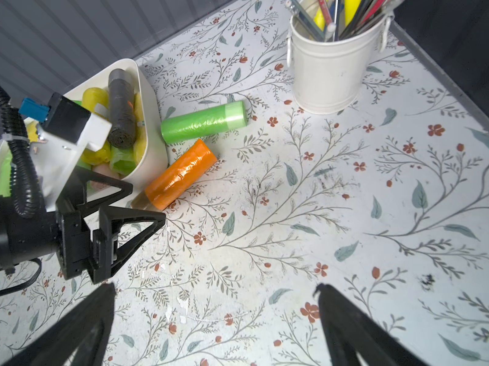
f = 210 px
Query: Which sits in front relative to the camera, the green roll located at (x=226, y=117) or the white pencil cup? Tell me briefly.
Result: The nearer one is the white pencil cup.
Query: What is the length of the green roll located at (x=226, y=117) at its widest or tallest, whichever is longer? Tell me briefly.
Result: I'd say 5.8 inches.
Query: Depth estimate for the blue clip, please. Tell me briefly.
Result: Depth: 6.4 inches.
